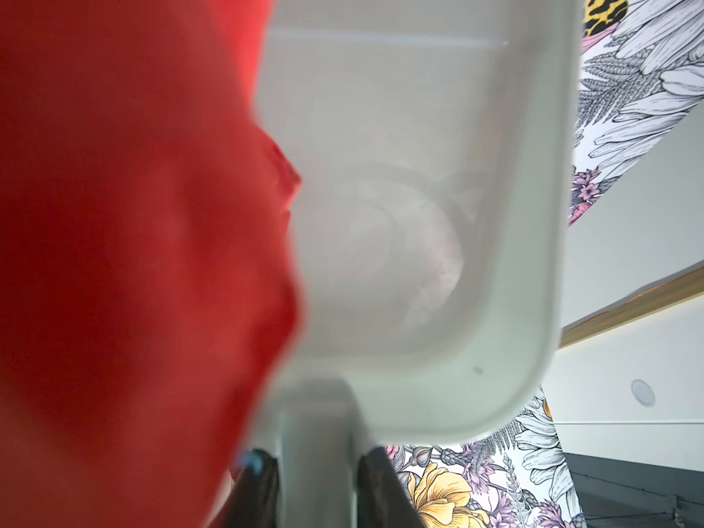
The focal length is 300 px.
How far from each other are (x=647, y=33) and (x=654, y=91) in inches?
4.48

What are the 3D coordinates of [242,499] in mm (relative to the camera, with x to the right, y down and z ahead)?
(-25, 50, 67)

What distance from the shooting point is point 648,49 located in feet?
1.33

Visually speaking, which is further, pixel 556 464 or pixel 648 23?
pixel 556 464

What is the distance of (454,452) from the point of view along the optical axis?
916 millimetres

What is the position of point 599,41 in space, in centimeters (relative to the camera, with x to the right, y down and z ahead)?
(29.9, -25.5, 39.2)

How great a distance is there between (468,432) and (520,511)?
3.324 feet

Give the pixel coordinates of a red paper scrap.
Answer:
(89, 251)

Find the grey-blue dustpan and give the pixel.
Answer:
[408,229]

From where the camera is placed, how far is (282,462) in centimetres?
7.1

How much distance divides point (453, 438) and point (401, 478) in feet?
3.03

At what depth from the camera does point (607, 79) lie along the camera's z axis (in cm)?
44.1

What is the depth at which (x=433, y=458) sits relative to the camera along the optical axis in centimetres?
90.7

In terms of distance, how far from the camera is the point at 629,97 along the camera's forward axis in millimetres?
473

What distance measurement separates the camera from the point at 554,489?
0.89m

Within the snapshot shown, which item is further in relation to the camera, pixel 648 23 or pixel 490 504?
pixel 490 504

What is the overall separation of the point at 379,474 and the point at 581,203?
82.8 centimetres

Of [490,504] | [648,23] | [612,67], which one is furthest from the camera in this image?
[490,504]

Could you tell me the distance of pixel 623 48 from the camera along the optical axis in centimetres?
40.3
